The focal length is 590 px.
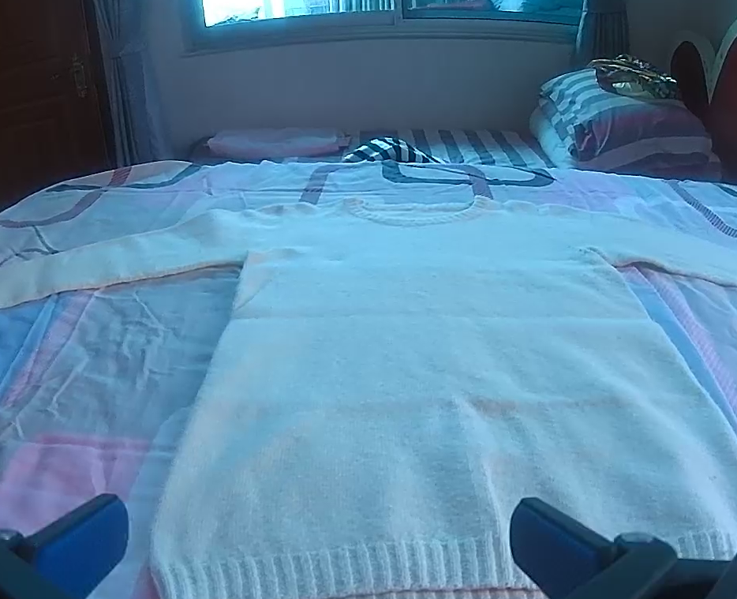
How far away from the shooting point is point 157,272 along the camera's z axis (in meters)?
0.564

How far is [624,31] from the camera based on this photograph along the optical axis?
6.621ft

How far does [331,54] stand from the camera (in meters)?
2.176

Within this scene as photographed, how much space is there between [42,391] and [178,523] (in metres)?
0.190

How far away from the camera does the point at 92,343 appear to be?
45.0 cm

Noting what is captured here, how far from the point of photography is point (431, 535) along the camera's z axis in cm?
27.8

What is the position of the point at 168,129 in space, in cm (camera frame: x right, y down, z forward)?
(-81.7, -72.4, 228.8)

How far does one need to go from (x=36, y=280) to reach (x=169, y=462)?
13.64 inches

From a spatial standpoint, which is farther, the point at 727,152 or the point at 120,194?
the point at 727,152

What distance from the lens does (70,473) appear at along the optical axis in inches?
12.60

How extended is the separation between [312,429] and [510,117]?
2161 millimetres

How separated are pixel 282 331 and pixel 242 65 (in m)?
2.029

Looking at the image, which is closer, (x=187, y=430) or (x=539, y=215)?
(x=187, y=430)

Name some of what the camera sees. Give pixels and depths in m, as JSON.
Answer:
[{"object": "bed", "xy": [37, 379], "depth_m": 0.405}, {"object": "dark wooden door", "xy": [21, 48], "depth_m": 2.080}]

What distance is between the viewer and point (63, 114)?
7.276 ft

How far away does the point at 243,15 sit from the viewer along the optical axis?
7.515 feet

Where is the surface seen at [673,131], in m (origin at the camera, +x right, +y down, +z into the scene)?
(0.922, -0.524, 1.557)

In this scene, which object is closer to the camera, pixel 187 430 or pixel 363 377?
pixel 187 430
